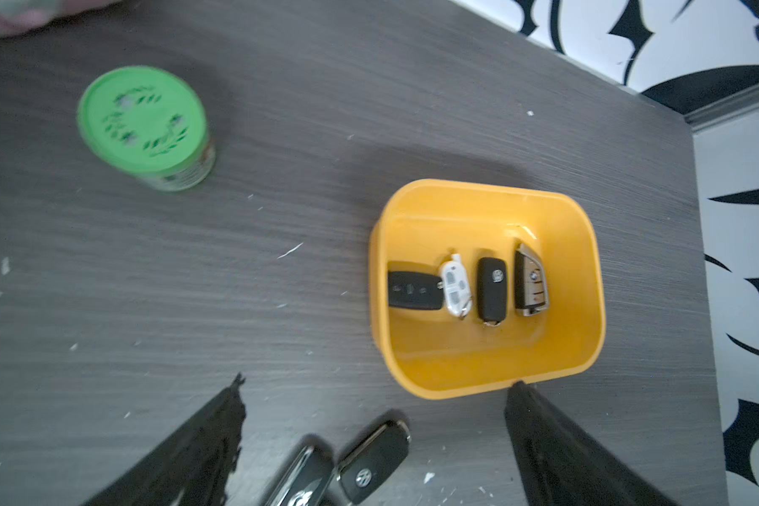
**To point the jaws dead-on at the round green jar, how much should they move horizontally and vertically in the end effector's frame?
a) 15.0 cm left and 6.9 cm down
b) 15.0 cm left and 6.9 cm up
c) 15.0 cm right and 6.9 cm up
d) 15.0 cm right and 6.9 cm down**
b

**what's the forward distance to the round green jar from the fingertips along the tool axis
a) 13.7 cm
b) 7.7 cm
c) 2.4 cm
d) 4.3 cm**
a

